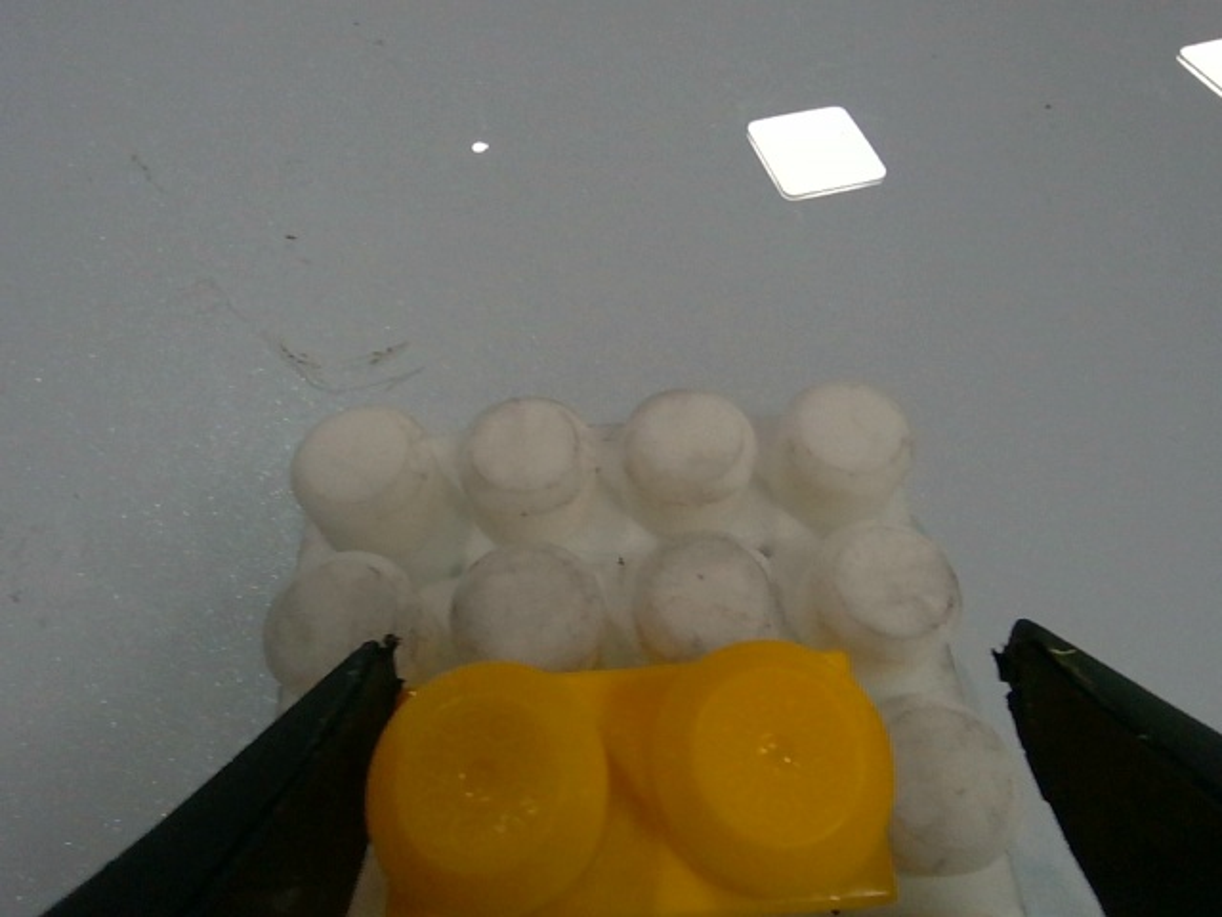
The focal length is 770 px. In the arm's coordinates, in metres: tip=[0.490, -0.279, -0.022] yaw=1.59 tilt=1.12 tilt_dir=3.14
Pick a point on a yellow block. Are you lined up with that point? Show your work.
Yellow block: at (631, 774)
Going straight down, the gripper lands at: (660, 678)
Offset right in the image ≈ -0.007 m
Offset up in the image ≈ -0.021 m
Image right, in the arm's axes = (cos(yaw), sin(yaw)) = (cos(1.59), sin(1.59)) = (-0.019, 1.000)
Image up, in the arm's axes = (-sin(yaw), cos(yaw)) = (-1.000, -0.019)
Move = offset right × image right + offset up × image up = -0.007 × (-0.019, 1.000) + (-0.021) × (-1.000, -0.019) = (0.021, -0.007) m
New position = tip + move = (0.490, -0.279) + (0.021, -0.007) = (0.511, -0.286) m
Distance to move = √(0.021² + (-0.007)²) = 0.022 m
Lined up (within 0.02 m)? 0.022 ≥ 0.02, so no
